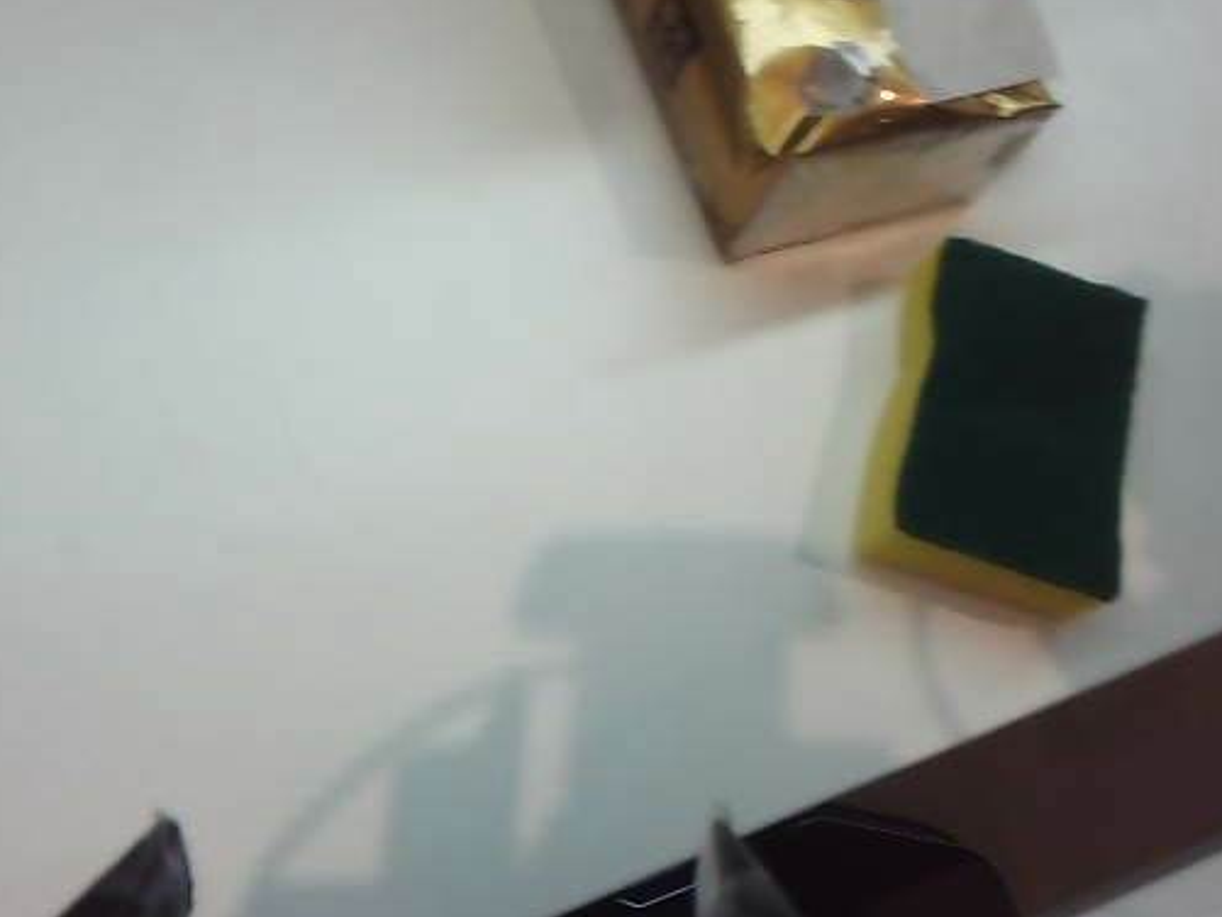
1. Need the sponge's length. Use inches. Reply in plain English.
close to 4.1 inches
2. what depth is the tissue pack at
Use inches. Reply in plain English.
It's roughly 12.6 inches from the lens.
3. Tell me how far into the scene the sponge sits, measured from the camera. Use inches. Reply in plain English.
Looks like 12.8 inches.
